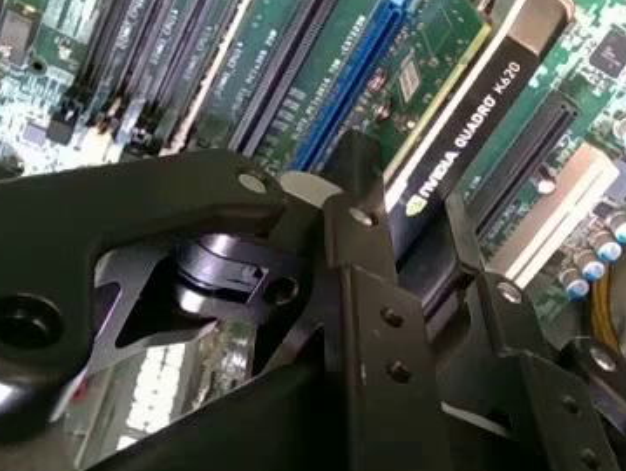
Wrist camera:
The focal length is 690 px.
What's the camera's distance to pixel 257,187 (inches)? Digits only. 4.5
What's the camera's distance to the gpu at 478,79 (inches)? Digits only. 5.0
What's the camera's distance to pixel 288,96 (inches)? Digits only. 8.3
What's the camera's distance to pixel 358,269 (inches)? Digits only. 3.9
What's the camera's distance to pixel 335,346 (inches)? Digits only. 3.4
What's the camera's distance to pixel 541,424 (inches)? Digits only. 3.4
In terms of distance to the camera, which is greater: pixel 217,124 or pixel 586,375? pixel 217,124
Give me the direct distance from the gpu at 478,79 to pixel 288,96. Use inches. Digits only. 3.6
